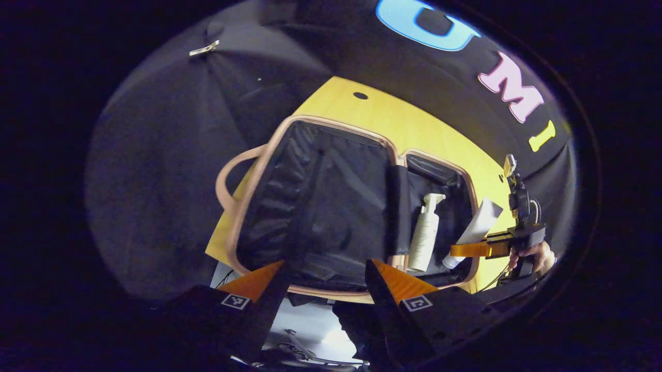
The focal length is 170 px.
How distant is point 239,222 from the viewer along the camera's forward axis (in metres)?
0.22

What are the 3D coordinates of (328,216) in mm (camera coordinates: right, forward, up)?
(-10, 277, -51)

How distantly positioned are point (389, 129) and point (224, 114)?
536mm

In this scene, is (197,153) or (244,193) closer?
(244,193)

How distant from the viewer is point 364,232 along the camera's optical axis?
0.27m

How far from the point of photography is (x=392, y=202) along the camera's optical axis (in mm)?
293

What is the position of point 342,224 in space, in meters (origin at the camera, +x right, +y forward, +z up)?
(0.012, 0.274, -0.066)

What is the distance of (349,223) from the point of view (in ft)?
0.91

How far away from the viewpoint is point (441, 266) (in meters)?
0.29

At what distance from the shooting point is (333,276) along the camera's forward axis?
0.23 m

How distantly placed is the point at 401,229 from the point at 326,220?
0.13m

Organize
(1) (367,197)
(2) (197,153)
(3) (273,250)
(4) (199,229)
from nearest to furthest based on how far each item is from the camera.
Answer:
(3) (273,250) < (1) (367,197) < (2) (197,153) < (4) (199,229)

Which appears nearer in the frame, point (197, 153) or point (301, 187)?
point (301, 187)

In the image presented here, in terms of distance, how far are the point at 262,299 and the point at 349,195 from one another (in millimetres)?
247

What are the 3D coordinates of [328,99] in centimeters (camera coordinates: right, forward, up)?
(-2.1, 46.6, 32.8)

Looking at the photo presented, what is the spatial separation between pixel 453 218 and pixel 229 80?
829mm

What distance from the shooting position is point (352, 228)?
0.895 ft

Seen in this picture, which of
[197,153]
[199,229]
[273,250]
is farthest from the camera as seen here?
[199,229]

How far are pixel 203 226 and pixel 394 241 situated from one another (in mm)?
754

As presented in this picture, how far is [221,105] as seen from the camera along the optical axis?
38.4cm

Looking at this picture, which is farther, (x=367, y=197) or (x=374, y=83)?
(x=374, y=83)

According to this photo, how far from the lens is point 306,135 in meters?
0.33

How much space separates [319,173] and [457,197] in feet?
1.22
